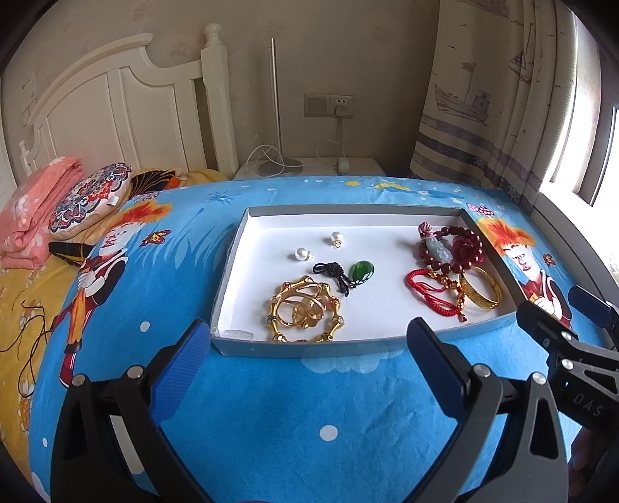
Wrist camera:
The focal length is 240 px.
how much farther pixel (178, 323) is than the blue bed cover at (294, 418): 0.056 m.
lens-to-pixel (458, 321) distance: 0.190 m.
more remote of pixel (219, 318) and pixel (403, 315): Pixel (403, 315).
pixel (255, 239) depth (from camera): 0.277 m.
